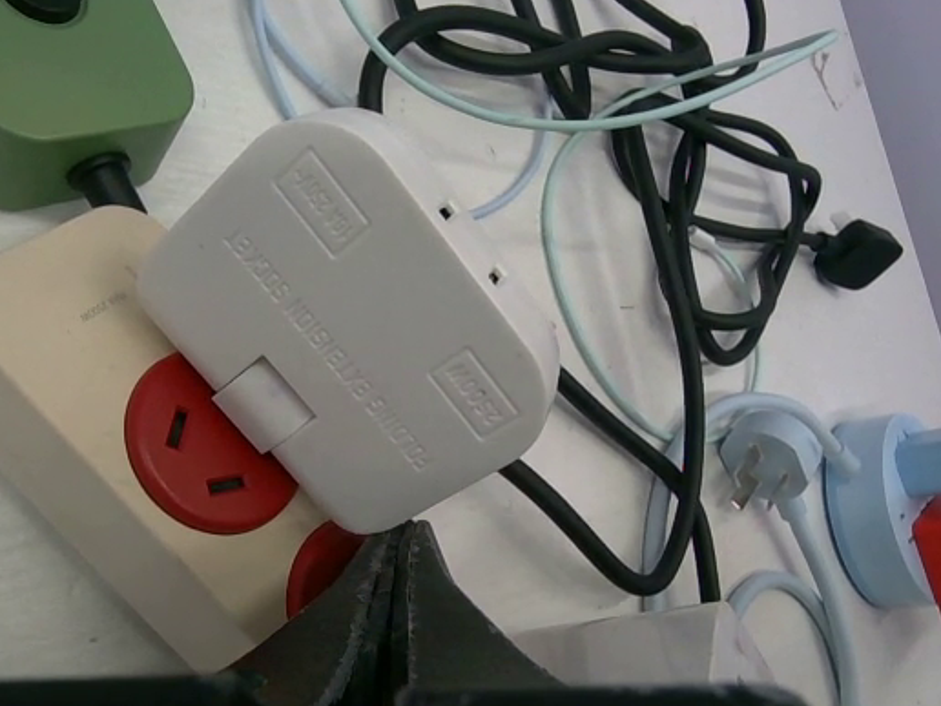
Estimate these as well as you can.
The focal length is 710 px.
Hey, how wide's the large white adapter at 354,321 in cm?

Approximately 5.4 cm.

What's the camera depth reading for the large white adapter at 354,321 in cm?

Approximately 11.2 cm.

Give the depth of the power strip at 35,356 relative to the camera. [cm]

Approximately 11.7 cm.

